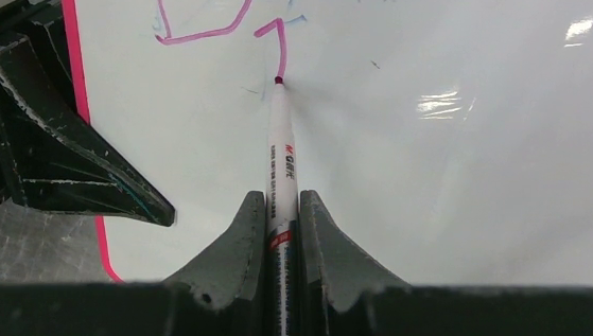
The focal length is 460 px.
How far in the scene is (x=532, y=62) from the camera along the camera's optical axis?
15.6 centimetres

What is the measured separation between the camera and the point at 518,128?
172 mm

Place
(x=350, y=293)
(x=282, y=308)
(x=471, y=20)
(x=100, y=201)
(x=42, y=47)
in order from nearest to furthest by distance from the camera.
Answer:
(x=350, y=293), (x=282, y=308), (x=471, y=20), (x=42, y=47), (x=100, y=201)

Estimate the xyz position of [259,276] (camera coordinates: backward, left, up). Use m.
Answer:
(-0.087, 0.007, -0.020)

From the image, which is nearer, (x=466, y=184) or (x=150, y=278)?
(x=466, y=184)

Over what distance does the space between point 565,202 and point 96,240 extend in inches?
12.17

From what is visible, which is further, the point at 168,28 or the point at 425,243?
the point at 425,243

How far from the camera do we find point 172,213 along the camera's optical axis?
256 mm

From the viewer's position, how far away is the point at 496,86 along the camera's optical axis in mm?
164

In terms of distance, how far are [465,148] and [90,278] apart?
29.0 cm

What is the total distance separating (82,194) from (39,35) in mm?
87

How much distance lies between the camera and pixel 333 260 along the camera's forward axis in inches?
3.58

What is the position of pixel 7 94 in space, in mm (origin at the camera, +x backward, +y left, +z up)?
(-207, 133, 34)

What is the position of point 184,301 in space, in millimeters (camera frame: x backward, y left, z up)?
(-41, 10, -12)

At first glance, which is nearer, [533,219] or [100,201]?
[533,219]

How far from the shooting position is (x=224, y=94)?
0.649 ft

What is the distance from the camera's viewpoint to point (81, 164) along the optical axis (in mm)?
236

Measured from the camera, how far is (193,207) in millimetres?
249

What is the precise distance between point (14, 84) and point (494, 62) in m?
0.198

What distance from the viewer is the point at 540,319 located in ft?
0.110

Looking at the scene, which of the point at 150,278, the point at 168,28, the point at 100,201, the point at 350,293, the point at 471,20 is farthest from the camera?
the point at 150,278

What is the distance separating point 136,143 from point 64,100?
41 mm

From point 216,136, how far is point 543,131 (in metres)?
0.136
